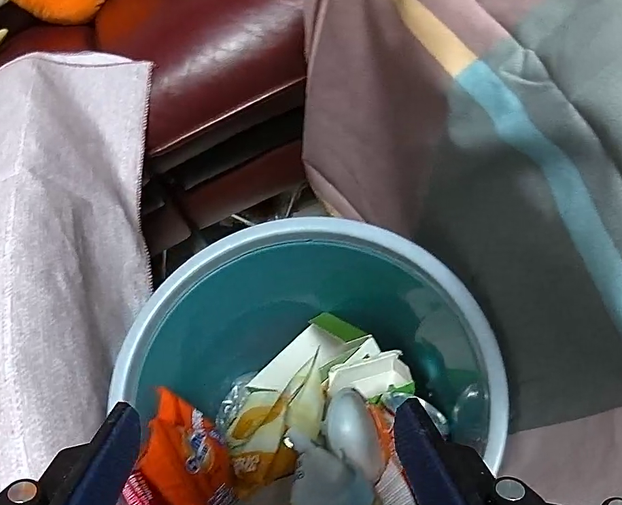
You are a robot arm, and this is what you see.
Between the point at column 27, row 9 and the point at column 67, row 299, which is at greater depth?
the point at column 27, row 9
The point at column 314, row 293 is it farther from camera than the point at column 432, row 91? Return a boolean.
true
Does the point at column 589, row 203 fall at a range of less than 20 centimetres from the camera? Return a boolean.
true
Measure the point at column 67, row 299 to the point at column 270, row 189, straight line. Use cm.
approx. 45.2 centimetres
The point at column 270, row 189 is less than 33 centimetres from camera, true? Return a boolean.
false
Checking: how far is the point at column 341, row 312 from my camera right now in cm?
approx. 34.3 centimetres
